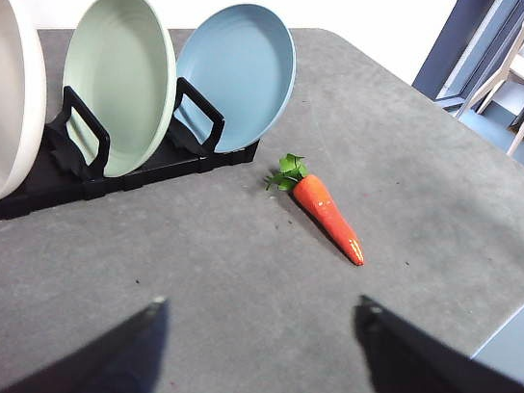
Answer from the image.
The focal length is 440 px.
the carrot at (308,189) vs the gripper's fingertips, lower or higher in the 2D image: Higher.
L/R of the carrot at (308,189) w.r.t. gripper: Right.
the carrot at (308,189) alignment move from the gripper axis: Right: 5.9 cm, down: 8.6 cm.
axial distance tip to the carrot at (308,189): 43.3 cm.
